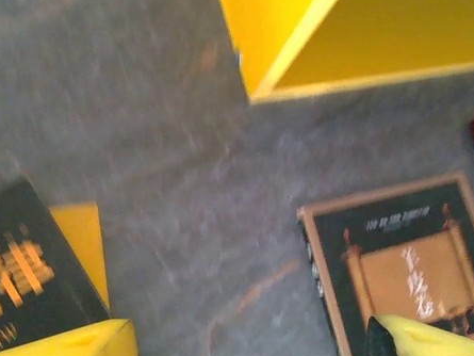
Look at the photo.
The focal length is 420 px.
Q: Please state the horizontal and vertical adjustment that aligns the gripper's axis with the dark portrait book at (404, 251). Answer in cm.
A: right: 11.4 / down: 10.9
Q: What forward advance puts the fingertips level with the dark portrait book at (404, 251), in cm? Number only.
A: 19.1
